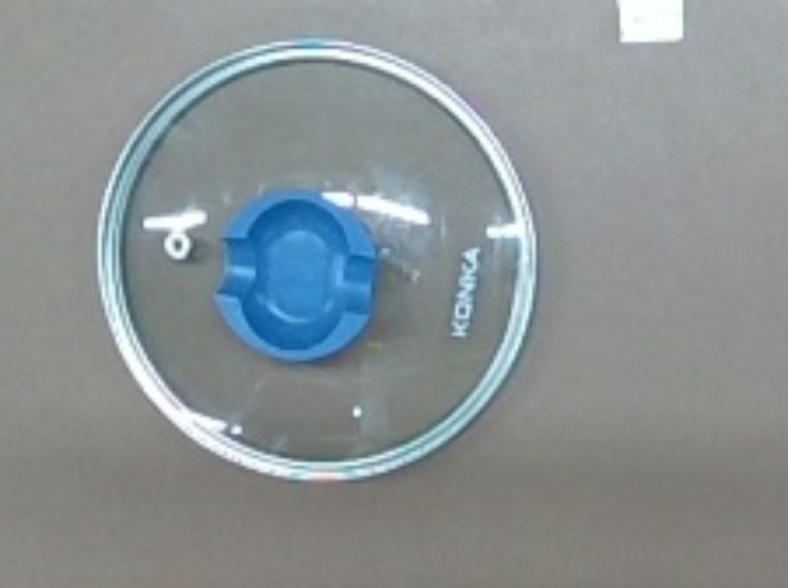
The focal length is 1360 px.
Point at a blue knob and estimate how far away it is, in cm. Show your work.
Location: (299, 250)
Edge pixels: (284, 358), (310, 195)
Size in the image = √((310 - 284)² + (358 - 195)²) = 165 px
Physical size ≈ 5.9 cm
Depth = focal length × physical size / size in the image = 1360 × 5.9 / 165 = 48.6 cm
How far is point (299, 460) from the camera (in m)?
0.55
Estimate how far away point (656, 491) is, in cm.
55.6
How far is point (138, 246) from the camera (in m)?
0.53
